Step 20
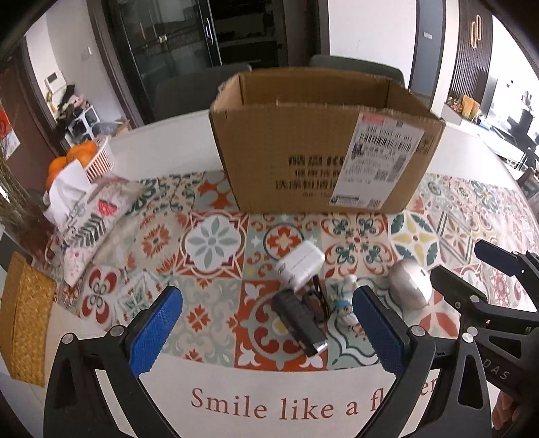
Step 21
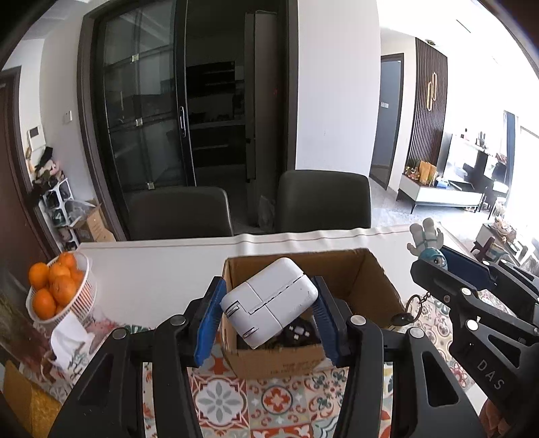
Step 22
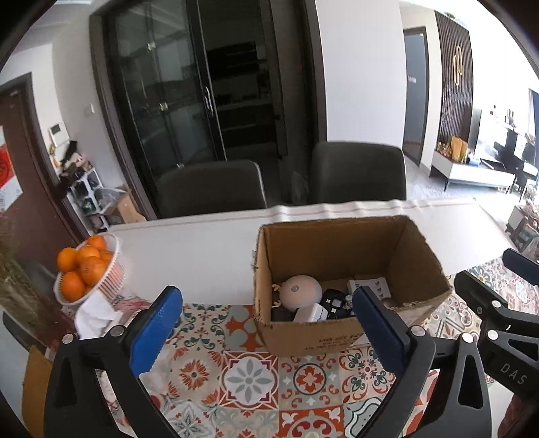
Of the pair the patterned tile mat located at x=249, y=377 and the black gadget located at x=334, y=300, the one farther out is the black gadget.
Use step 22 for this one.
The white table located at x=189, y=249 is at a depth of 50.1 centimeters.
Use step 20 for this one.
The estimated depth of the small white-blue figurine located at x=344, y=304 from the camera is 17.9 centimeters.
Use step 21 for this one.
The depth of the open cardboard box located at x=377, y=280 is 28.7 centimeters.
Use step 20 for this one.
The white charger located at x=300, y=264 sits 18.6 centimeters from the camera.
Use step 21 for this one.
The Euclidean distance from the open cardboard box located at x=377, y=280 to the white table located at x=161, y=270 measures 48.9 centimeters.
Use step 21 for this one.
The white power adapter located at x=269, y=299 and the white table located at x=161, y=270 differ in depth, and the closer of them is the white power adapter.
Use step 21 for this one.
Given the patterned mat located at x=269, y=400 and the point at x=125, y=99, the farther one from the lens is the point at x=125, y=99.
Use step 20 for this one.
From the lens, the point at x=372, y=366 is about 15.8 centimeters away.
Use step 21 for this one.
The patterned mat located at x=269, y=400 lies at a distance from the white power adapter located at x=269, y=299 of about 28.7 centimeters.
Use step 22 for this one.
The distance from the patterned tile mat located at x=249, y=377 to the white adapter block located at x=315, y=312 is 14.8 centimeters.
